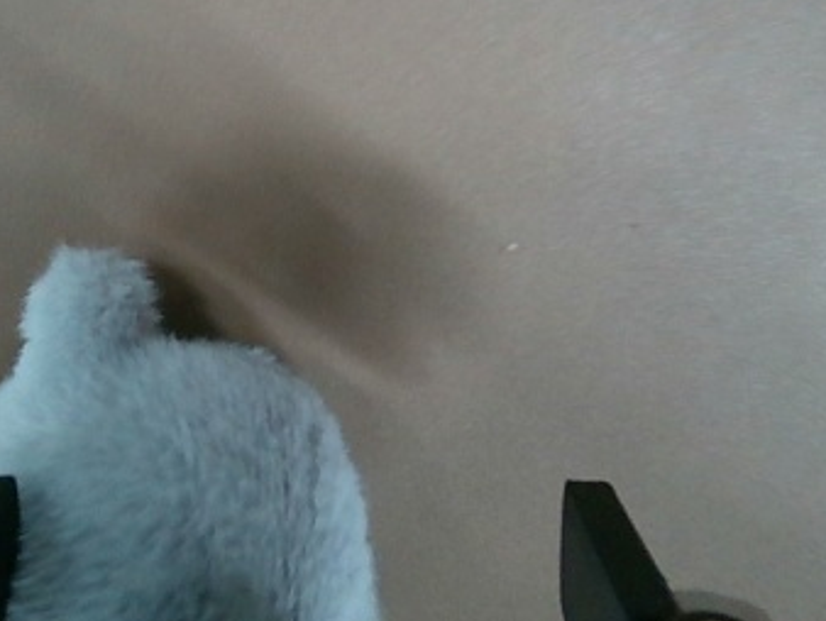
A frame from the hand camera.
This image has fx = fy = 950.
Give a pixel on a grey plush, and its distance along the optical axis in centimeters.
(174, 563), 14 cm
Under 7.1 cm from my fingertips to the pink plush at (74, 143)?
I don't see any pink plush in this image.
